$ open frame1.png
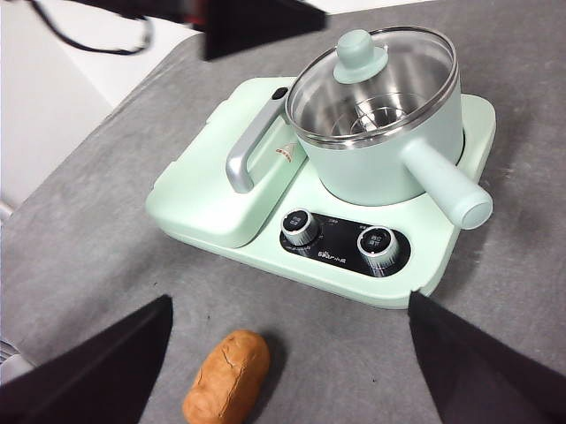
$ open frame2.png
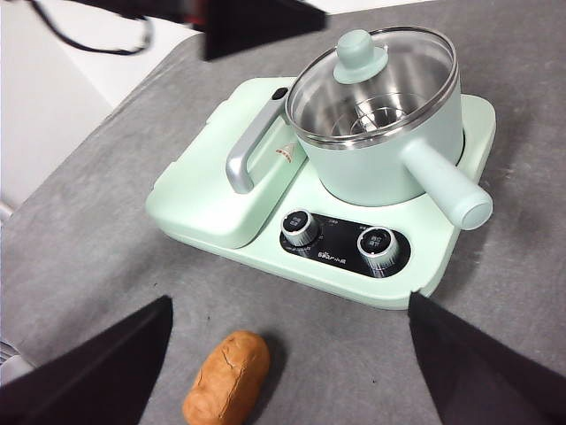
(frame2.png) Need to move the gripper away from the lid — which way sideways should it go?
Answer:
left
